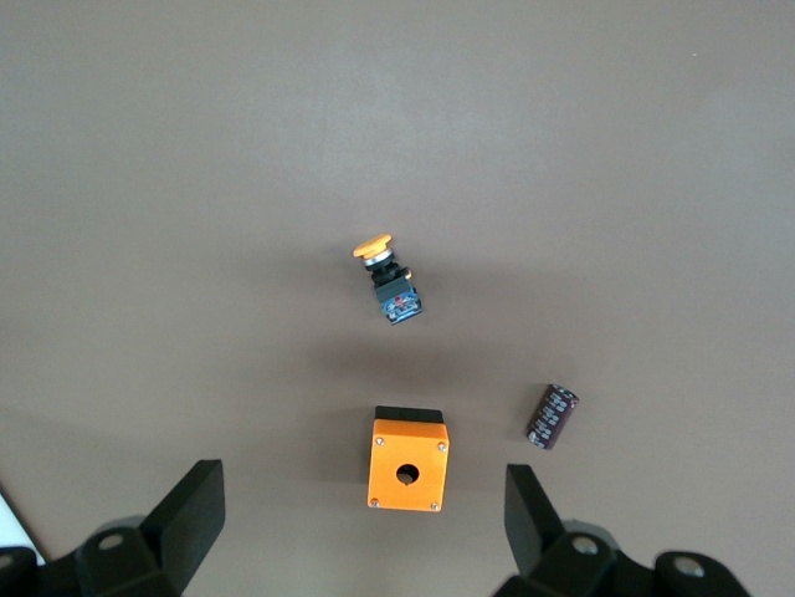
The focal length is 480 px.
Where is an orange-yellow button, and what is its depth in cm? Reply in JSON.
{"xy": [388, 282], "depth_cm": 44.9}
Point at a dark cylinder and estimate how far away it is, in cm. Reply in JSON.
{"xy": [550, 414], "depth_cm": 48.6}
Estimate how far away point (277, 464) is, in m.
0.521
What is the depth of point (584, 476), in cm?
52.9
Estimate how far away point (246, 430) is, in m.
0.511
